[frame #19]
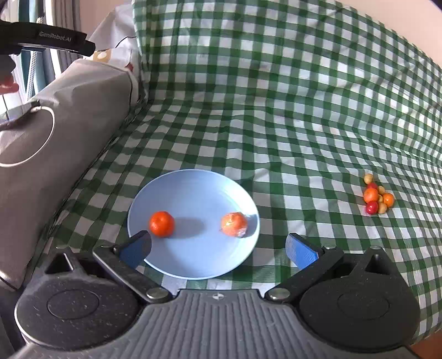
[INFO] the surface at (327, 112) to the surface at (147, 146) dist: 51.1 cm.
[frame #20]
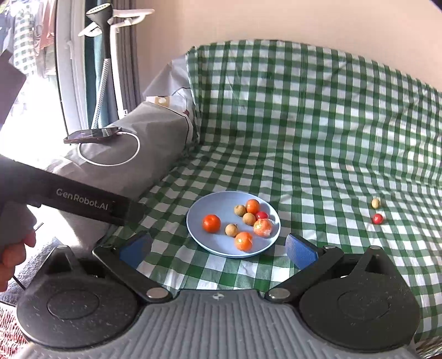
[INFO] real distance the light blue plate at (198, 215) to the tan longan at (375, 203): 48.2 cm.
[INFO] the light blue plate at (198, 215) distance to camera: 43.1 cm.
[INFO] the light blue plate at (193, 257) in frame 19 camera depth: 26.7 cm.
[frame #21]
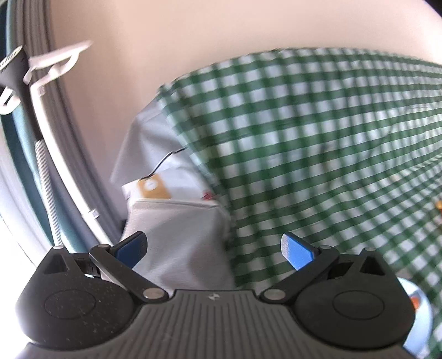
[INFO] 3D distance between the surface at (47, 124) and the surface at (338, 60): 82.0 cm.
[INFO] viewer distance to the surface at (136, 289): 6.1 cm.
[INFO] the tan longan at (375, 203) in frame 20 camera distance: 45.5 cm.
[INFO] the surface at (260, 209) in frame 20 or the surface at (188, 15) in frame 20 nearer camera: The surface at (260, 209) in frame 20.
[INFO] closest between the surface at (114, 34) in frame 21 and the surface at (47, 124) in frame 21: The surface at (47, 124) in frame 21.
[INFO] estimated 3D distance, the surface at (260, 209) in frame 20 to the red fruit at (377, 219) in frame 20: 32.2 cm.
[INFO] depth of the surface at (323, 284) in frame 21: 6.0 cm.
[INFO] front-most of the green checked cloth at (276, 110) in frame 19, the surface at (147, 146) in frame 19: The surface at (147, 146) in frame 19.
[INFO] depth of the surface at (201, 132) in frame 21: 49.1 cm.
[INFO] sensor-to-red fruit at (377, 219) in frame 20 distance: 41.0 cm.
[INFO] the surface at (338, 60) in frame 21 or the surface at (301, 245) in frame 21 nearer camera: The surface at (301, 245) in frame 21.
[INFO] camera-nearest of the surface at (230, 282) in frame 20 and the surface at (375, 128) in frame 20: The surface at (230, 282) in frame 20.
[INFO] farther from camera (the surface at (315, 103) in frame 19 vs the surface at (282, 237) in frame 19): The surface at (315, 103) in frame 19.
